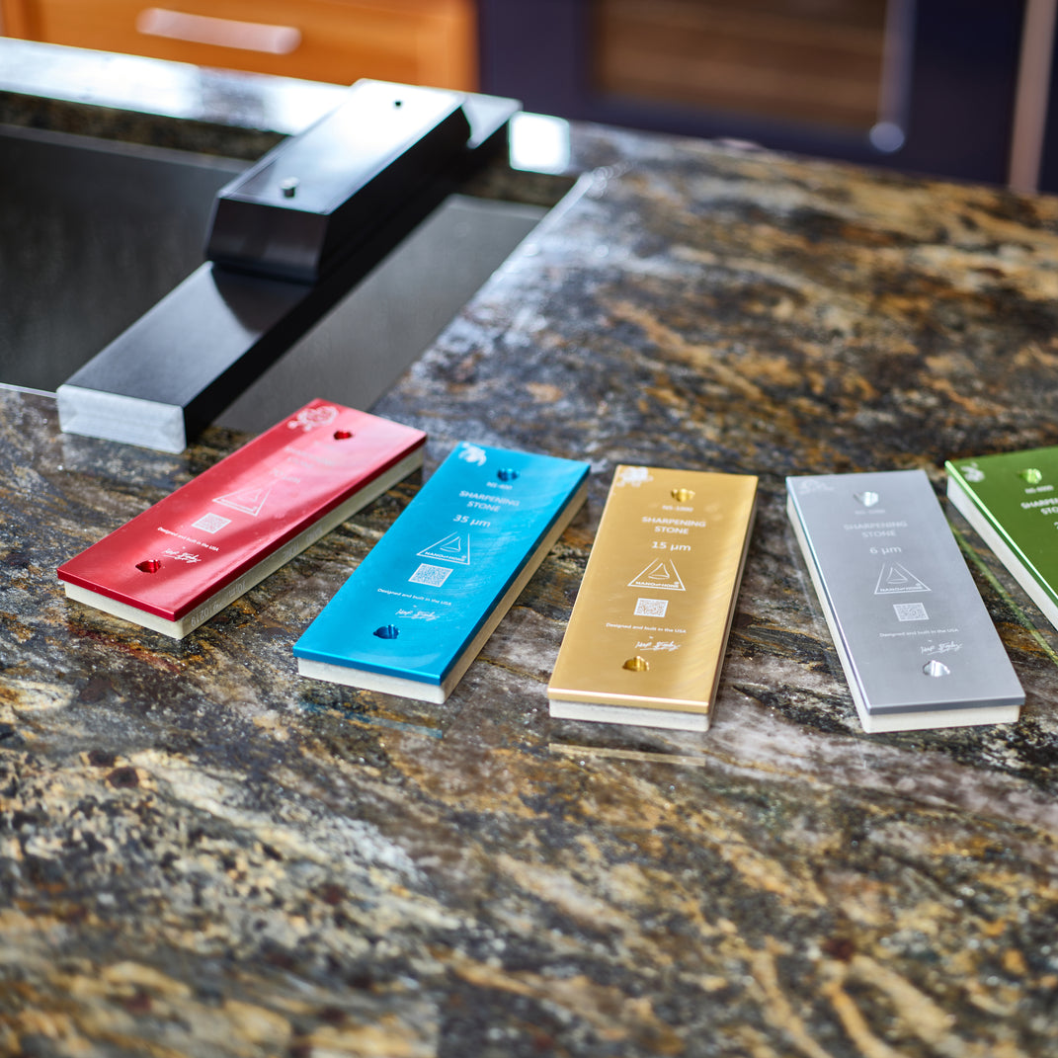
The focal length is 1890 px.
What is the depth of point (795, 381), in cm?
108.3
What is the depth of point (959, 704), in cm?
84.5
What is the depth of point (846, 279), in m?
1.185
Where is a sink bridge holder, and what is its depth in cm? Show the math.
Pixel: (284, 260)
Endpoints: (79, 433), (479, 95)
Apparent size = √((479 - 79)² + (433 - 95)²) = 524 px
Actual size ≈ 30.0 cm
Depth = focal length × actual size / apparent size = 1890 × 30.0 / 524 = 108.2 cm
